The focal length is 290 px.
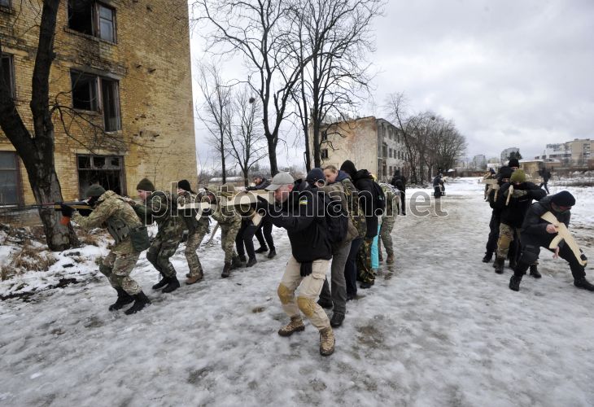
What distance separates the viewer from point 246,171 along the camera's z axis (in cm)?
3088

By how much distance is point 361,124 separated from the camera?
40031mm

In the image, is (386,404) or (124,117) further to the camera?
(124,117)

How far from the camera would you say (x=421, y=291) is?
15.1ft

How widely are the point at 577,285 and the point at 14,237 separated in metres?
11.7

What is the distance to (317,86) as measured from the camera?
50.2 feet

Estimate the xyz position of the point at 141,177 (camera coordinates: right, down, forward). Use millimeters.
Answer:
(-6593, -1084, 12312)

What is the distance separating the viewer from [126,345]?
3279mm

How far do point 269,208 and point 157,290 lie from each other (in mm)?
3317

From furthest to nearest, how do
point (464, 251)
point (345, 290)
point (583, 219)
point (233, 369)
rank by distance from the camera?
point (583, 219), point (464, 251), point (345, 290), point (233, 369)

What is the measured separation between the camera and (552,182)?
29.6 meters

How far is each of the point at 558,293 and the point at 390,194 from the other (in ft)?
9.74

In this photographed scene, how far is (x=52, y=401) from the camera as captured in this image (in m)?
2.48

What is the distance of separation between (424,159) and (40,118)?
41294 millimetres

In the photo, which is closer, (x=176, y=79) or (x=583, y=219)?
(x=583, y=219)

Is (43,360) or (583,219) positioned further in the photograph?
(583,219)

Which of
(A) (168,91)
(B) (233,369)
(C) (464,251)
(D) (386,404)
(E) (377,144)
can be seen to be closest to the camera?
(D) (386,404)

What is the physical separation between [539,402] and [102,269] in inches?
201

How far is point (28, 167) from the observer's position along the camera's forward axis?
623cm

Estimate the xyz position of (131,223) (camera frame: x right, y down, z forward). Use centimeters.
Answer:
(-232, 28, 407)

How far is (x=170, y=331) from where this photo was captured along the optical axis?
3553 mm

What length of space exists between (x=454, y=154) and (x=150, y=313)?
66257 mm

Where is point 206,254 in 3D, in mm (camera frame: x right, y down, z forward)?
(-2223, 1246, 7129)
